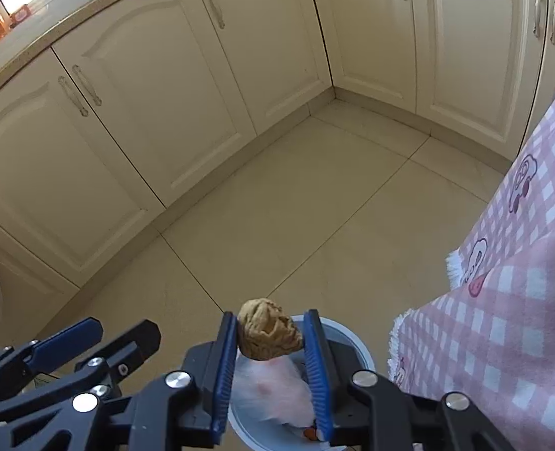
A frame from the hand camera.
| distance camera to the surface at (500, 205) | 27 cm |
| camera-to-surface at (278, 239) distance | 93 cm |
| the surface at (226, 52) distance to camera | 86 cm |
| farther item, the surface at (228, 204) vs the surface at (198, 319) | the surface at (228, 204) |
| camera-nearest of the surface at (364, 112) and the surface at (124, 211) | the surface at (124, 211) |
